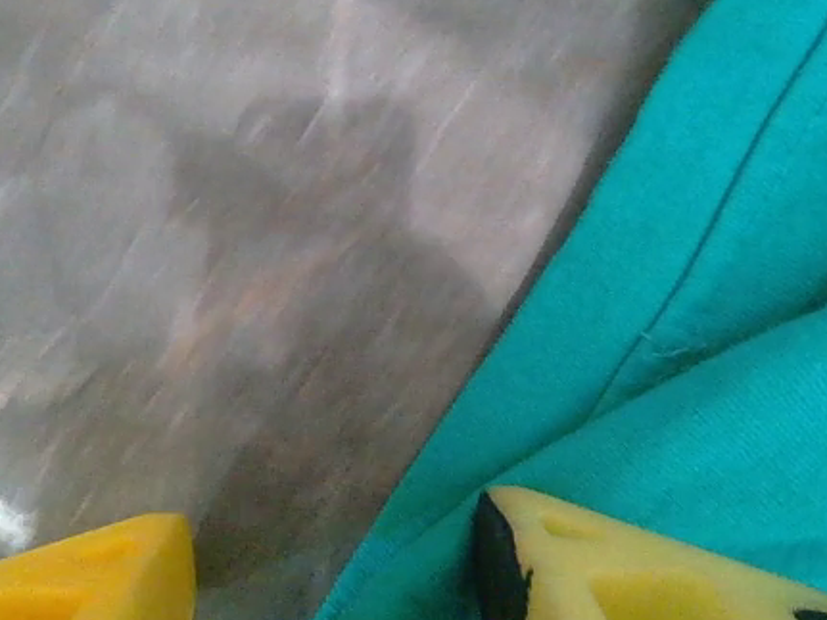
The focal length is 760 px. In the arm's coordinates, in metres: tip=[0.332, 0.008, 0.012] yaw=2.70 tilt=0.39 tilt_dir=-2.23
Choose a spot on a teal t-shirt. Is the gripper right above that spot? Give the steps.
Teal t-shirt: pixel (791, 269)
Spot straight below the gripper: (328, 522)
Offset right in the image ≈ 0.058 m
Offset up in the image ≈ 0.032 m
Image right, in the arm's axes = (cos(yaw), sin(yaw)) = (cos(2.70), sin(2.70)) = (-0.904, 0.427)
Image up, in the arm's axes = (-sin(yaw), cos(yaw)) = (-0.427, -0.904)
Move = offset right × image right + offset up × image up = 0.058 × (-0.904, 0.427) + 0.032 × (-0.427, -0.904) = (-0.066, -0.004) m
Goal = tip + move = (0.332, 0.008) + (-0.066, -0.004) = (0.266, 0.004) m
Length of the move = √((-0.066)² + (-0.004)²) = 0.066 m
Lined up (within 0.02 m)? 0.066 ≥ 0.02, so no
